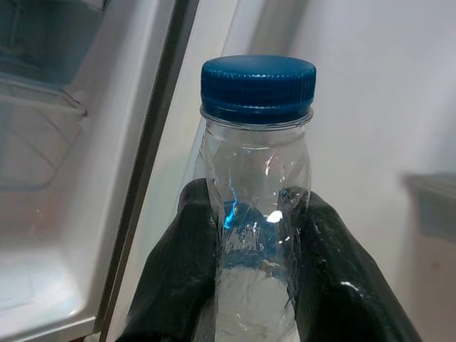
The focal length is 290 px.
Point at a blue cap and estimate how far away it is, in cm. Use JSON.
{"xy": [258, 80], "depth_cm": 6.3}
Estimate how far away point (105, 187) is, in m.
0.266
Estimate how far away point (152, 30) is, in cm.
22.1
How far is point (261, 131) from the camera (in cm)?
7.2
